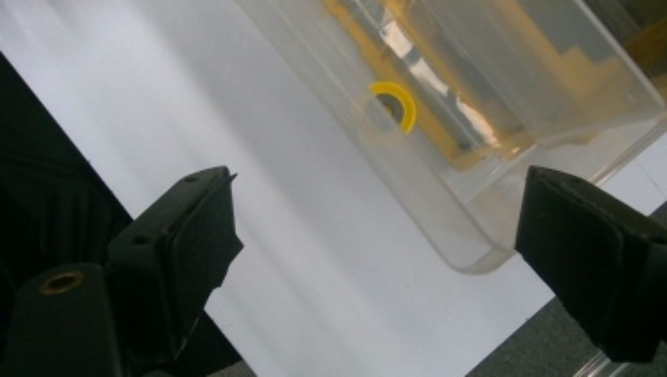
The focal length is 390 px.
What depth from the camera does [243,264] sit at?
39.5 cm

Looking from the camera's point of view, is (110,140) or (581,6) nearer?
(581,6)

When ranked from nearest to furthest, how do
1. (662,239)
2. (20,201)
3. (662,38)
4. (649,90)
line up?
(662,239) < (649,90) < (662,38) < (20,201)

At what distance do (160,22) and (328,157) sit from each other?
0.220 m

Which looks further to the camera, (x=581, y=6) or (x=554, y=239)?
(x=581, y=6)

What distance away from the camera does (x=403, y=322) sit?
400 millimetres

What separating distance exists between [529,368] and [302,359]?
3.237 feet

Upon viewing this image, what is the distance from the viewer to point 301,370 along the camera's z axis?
1.298ft

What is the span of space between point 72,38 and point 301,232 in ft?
0.991

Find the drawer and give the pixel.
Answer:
(468, 79)

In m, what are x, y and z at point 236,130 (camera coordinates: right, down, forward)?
(-0.098, -0.059, 0.398)

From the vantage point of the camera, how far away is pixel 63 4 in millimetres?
395

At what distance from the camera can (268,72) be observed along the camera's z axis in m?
0.401

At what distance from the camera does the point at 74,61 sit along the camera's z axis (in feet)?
1.294

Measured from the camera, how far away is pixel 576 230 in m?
0.078

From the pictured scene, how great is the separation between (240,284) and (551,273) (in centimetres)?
34.7

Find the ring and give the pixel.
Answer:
(392, 105)

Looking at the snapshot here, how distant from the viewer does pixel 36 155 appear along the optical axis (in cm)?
44.1

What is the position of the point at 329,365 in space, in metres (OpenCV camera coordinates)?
(-0.003, 0.178, 0.397)
